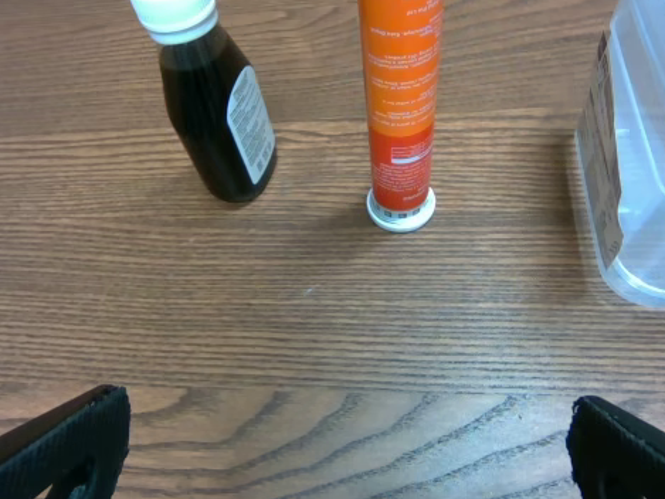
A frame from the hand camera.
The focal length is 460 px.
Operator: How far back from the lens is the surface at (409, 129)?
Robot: 6.9 in
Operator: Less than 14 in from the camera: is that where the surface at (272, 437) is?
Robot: Yes
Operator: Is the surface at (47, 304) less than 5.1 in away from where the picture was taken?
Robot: No
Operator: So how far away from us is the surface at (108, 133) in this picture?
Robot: 11.7 in
